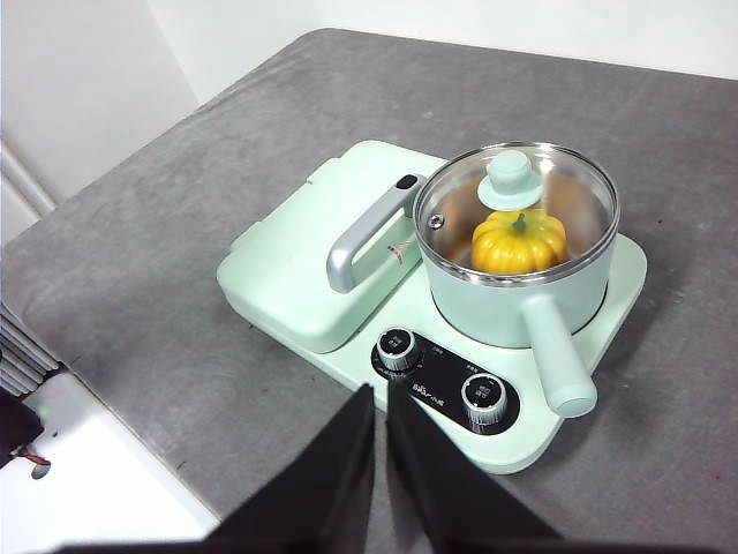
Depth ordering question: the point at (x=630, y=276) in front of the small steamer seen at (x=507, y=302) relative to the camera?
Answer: Nope.
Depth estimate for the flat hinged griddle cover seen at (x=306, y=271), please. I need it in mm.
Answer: About 492 millimetres.
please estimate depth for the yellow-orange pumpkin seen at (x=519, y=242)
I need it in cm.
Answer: About 43.6 centimetres.
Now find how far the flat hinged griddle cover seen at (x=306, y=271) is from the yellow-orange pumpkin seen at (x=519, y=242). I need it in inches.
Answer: About 7.7 inches.
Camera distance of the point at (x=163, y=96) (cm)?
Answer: About 154.8 centimetres.
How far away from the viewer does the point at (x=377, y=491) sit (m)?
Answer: About 0.434 metres.
